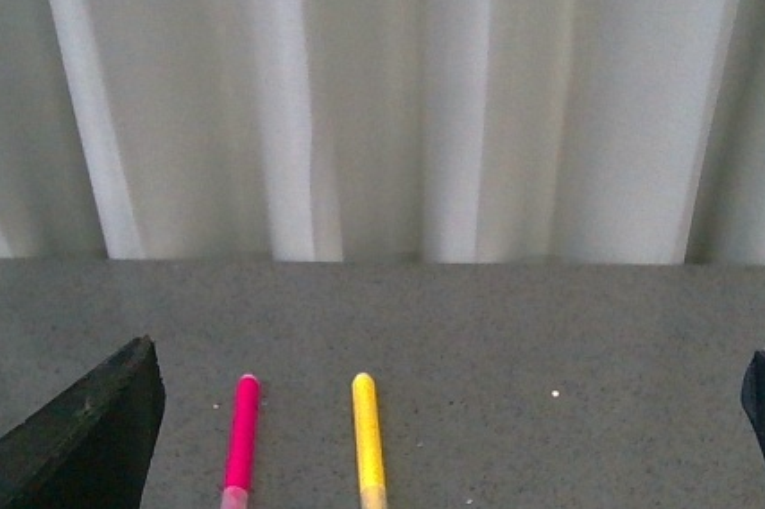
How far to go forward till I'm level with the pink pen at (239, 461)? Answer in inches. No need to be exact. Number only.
9
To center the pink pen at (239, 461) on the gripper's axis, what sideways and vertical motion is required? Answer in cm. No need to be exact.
left by 10 and down by 28
